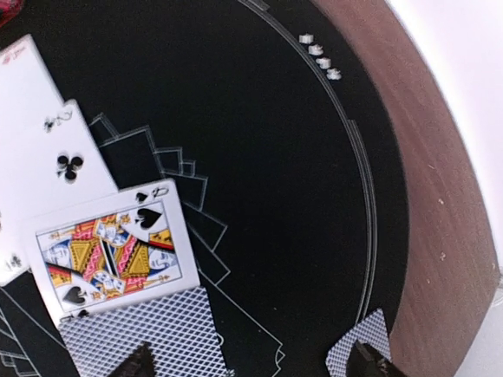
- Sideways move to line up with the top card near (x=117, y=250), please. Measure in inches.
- 2.7 in to the left
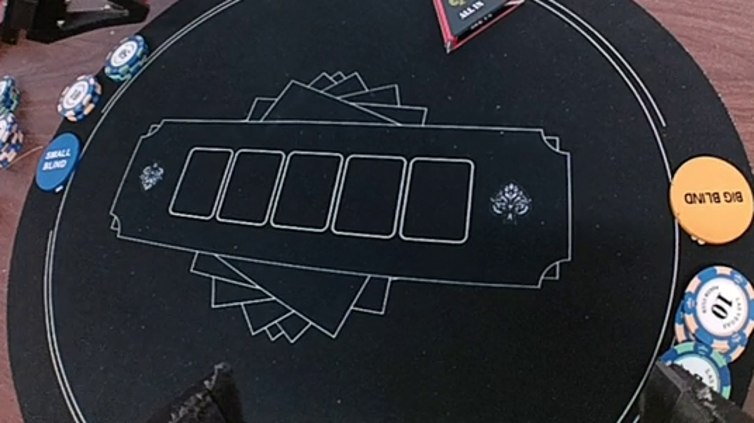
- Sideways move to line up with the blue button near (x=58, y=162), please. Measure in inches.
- 11.3 in to the left
